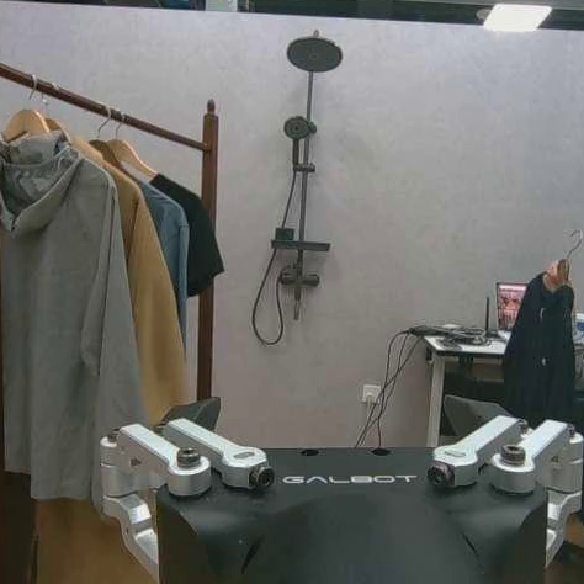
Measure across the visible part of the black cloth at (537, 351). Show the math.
Physical size ≈ 20.0 cm
Endpoints: (505, 351), (573, 351)
Size in the image = 573 − 505 = 68 px
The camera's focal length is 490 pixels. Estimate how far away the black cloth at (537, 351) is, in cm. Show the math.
Depth = focal length × physical size / size in the image = 490 × 20.0 / 68 = 144.1 cm
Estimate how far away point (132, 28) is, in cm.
231.4
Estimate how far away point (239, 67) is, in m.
2.32
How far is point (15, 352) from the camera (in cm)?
92.5
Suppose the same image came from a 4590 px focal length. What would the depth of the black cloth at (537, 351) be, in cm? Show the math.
Depth = focal length × physical size / size in the image = 4590 × 20.0 / 68 = 1350.0 cm
